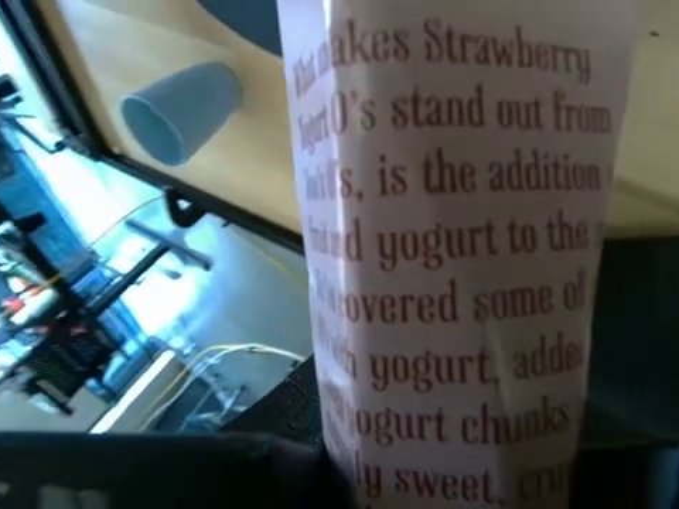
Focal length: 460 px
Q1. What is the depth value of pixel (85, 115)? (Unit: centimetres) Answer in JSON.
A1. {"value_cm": 69.0}

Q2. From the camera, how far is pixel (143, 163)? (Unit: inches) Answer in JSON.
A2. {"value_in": 28.2}

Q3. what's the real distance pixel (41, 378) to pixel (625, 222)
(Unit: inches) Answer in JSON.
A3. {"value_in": 97.6}

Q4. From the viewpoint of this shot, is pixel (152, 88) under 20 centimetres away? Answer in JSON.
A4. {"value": false}

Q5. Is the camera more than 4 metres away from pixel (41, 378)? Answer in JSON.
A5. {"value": false}

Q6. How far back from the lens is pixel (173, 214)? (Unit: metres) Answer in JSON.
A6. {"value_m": 0.704}

